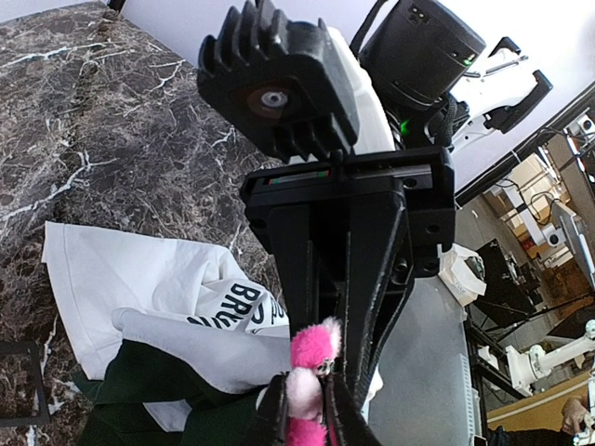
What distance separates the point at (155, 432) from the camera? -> 0.21 metres
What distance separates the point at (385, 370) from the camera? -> 0.47 metres
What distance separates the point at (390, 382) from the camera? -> 0.46 metres
